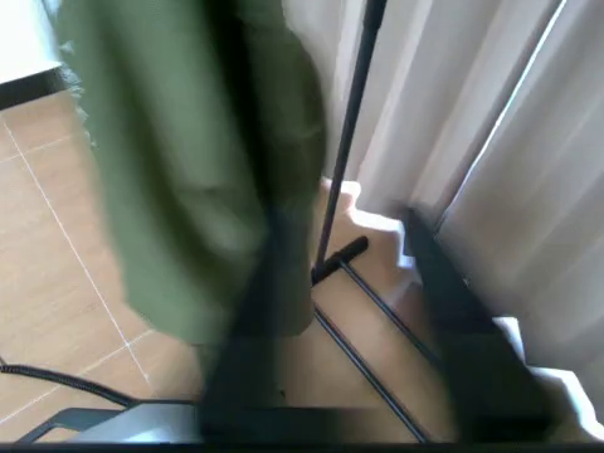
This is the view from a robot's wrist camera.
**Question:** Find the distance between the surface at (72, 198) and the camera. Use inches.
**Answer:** Close to 48.6 inches.

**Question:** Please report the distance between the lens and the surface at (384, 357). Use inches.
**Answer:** The surface at (384, 357) sits about 38.7 inches away.

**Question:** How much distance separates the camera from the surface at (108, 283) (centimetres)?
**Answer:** Somewhere near 109.1 centimetres.

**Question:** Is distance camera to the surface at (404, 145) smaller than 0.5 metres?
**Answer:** no

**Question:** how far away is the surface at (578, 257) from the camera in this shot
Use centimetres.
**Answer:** Roughly 72.4 centimetres.

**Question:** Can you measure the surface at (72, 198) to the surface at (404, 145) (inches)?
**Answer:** About 38.5 inches.

